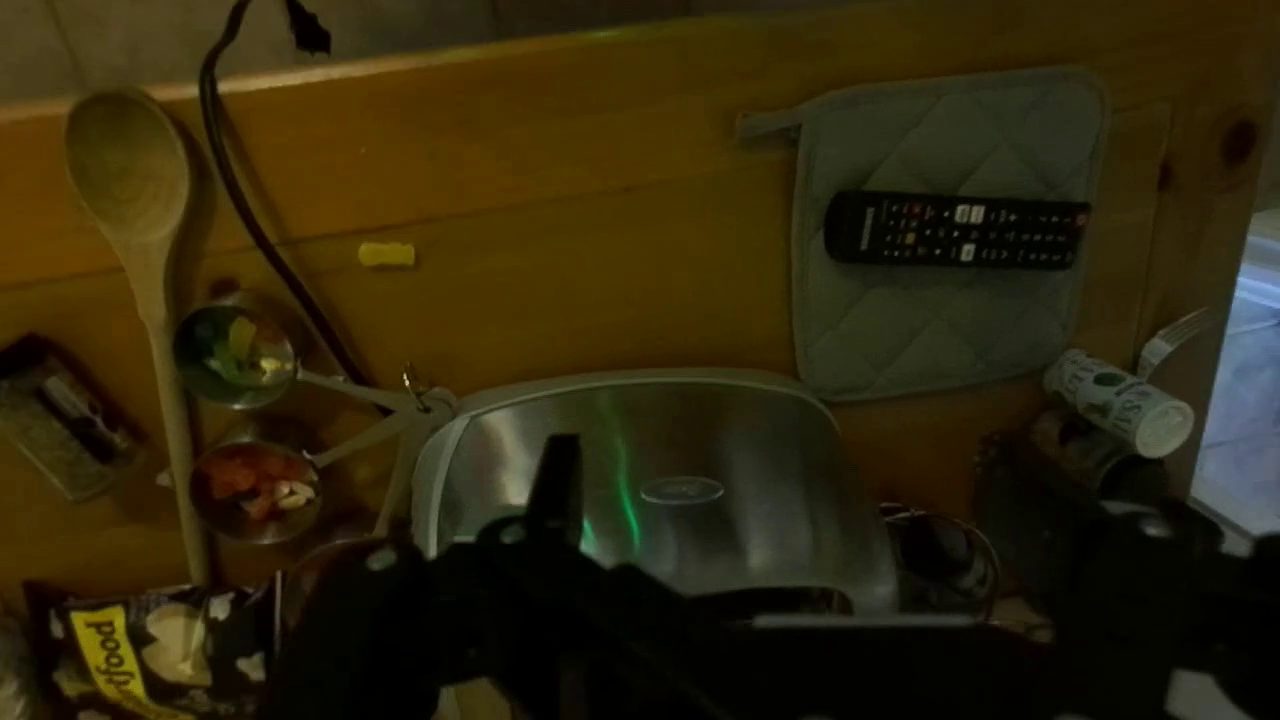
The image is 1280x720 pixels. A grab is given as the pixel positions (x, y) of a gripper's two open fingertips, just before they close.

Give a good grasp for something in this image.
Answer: [[937, 273], [961, 174]]

